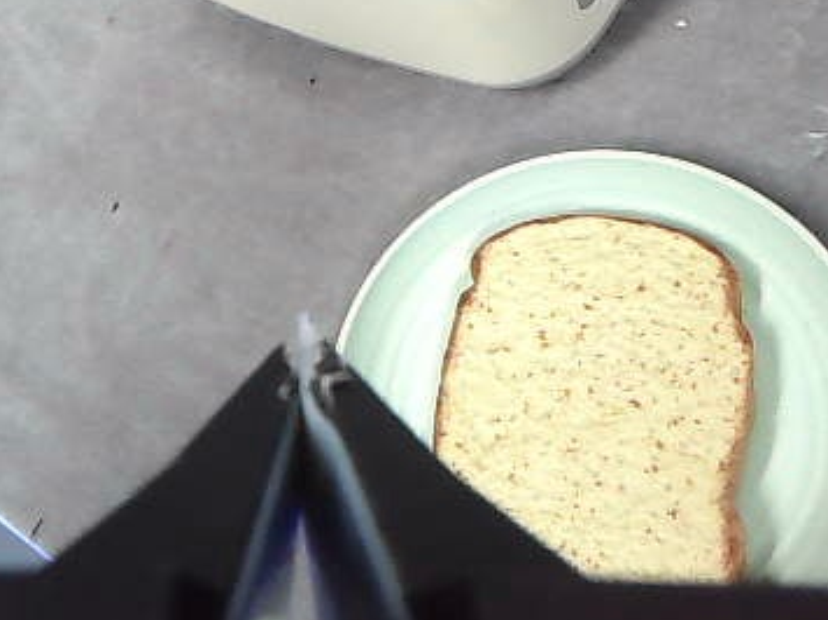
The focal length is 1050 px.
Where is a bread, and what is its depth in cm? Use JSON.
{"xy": [595, 404], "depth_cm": 38.6}
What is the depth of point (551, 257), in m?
0.42
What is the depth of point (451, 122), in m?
0.49
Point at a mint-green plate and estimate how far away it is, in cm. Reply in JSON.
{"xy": [817, 462], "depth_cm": 36.6}
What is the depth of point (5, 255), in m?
0.57
